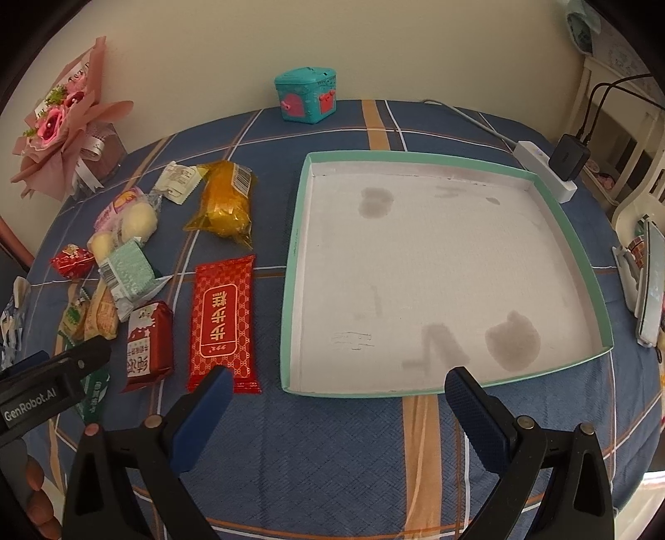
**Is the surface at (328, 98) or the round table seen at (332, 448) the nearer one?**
The round table seen at (332, 448).

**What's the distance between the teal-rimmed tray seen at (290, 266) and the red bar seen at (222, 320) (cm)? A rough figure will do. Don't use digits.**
Seven centimetres.

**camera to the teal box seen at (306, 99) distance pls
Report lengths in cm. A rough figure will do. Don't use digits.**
Thirty centimetres.

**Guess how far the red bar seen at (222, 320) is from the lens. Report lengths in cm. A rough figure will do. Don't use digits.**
Eighteen centimetres.

